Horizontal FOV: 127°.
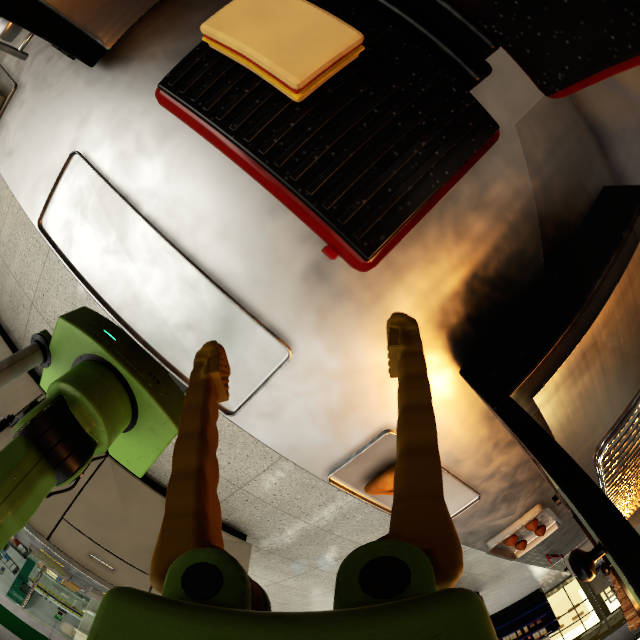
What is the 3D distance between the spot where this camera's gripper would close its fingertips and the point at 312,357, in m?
0.154

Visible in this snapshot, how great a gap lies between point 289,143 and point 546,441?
0.324m

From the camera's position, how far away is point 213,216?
0.275m

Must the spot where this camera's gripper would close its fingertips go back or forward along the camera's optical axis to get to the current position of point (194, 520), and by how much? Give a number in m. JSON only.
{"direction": "back", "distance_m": 0.119}

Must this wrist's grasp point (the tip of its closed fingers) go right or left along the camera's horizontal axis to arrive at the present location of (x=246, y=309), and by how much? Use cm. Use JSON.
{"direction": "left", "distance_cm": 7.1}

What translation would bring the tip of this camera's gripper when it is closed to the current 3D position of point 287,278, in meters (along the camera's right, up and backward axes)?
(-0.025, 0.059, -0.125)

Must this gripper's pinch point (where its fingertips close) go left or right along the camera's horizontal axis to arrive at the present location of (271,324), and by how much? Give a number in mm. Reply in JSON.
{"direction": "left", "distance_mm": 44}

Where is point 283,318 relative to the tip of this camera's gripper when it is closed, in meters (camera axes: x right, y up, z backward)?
(-0.031, 0.017, -0.137)

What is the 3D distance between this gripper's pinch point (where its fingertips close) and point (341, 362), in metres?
0.162

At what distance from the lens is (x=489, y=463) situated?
1.297ft

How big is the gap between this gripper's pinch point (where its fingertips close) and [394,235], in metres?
0.131

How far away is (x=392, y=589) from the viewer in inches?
1.29

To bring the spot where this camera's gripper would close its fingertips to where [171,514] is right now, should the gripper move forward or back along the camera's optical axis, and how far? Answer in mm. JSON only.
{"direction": "back", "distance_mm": 117}

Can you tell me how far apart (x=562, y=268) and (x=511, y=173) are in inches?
5.20

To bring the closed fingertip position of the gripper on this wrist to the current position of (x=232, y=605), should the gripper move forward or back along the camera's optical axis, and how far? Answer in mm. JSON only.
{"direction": "back", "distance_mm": 141}

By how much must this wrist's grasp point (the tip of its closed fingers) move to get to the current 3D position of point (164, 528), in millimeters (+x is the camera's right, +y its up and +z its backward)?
(-30, -36, 122)

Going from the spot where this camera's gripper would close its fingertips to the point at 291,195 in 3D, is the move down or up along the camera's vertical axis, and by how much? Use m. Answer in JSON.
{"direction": "up", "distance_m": 0.122}

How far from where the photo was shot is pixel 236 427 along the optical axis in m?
1.413

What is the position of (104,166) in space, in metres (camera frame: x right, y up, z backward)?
(-0.263, 0.187, -0.247)

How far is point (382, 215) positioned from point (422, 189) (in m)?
0.045
